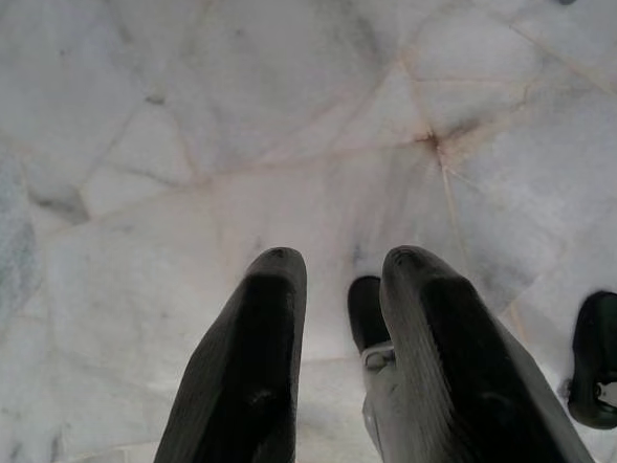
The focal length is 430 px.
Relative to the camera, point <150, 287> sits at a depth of 690 mm.
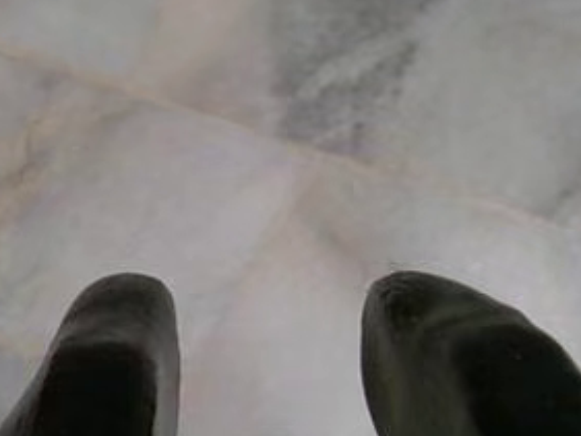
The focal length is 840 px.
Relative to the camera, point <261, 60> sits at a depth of 707 mm.
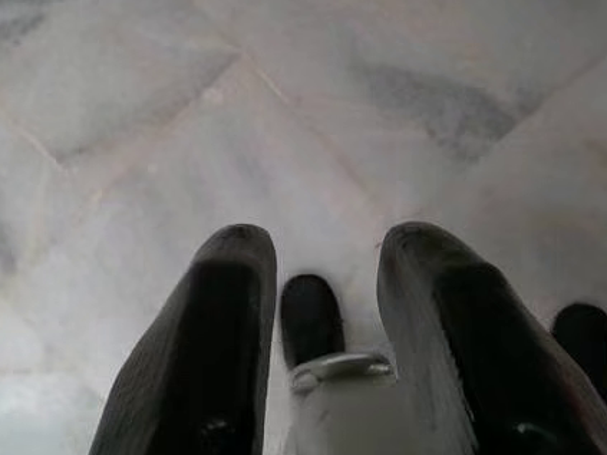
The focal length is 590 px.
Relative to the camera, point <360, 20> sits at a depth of 669 mm.
